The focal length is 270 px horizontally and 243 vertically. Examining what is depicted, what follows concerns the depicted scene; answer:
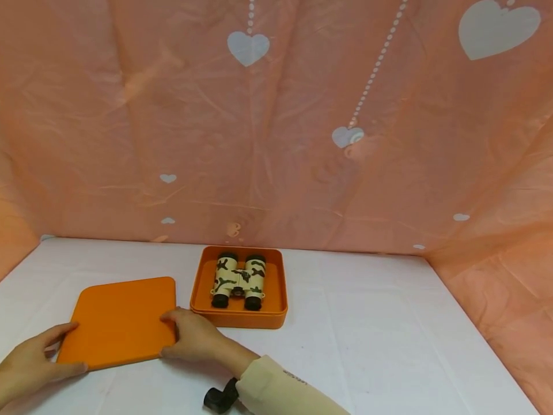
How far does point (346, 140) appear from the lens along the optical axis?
1.707 ft

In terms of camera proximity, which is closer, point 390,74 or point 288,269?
point 390,74

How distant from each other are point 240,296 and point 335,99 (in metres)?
0.452

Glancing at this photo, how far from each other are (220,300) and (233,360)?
0.539ft

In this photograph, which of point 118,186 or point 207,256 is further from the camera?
point 207,256

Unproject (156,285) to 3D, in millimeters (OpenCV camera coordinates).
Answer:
(-259, 186, 571)

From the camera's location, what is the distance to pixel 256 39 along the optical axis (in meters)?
0.378

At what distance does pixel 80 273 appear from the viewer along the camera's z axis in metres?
0.573

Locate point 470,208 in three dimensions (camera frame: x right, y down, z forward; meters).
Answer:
(0.391, 0.001, 0.581)

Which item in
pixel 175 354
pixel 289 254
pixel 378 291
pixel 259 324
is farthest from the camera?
pixel 289 254

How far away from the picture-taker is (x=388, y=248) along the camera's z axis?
0.748 m

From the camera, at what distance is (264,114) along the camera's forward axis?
458 millimetres

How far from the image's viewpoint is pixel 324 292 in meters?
0.625

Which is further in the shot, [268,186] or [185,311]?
[268,186]

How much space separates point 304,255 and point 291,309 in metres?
0.189

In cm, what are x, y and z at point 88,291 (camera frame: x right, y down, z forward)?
(-37.8, 19.0, 52.6)

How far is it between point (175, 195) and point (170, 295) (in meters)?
0.234

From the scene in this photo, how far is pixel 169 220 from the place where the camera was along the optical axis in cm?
62.7

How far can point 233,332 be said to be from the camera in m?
0.520

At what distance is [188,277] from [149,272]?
0.090 metres

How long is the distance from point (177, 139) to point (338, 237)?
17.94 inches

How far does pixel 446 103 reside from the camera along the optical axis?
448mm

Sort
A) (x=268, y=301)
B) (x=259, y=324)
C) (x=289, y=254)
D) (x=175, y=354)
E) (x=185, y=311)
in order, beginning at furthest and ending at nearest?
(x=289, y=254), (x=268, y=301), (x=259, y=324), (x=185, y=311), (x=175, y=354)
